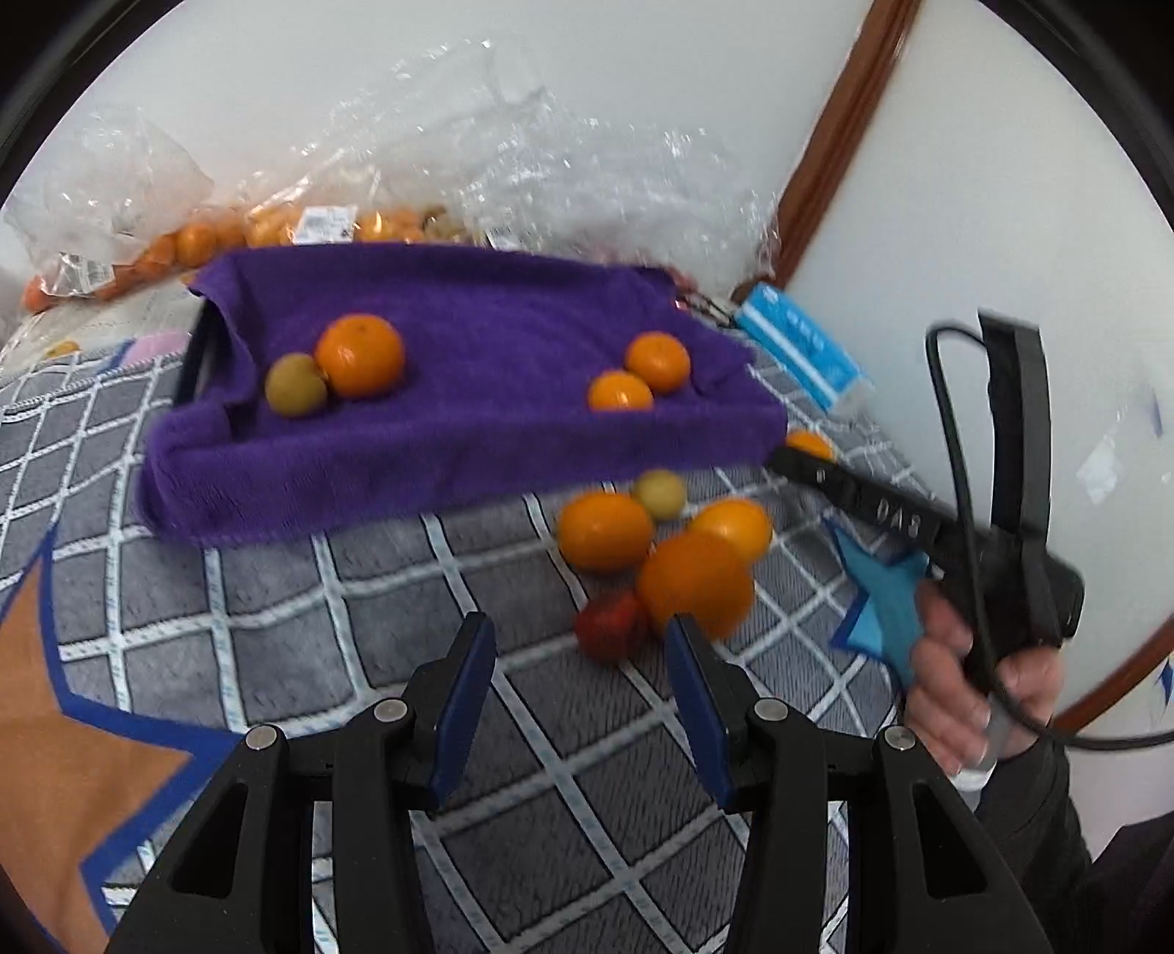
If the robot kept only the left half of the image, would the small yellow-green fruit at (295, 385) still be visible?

Yes

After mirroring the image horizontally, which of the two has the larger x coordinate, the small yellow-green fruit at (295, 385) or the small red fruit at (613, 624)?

The small yellow-green fruit

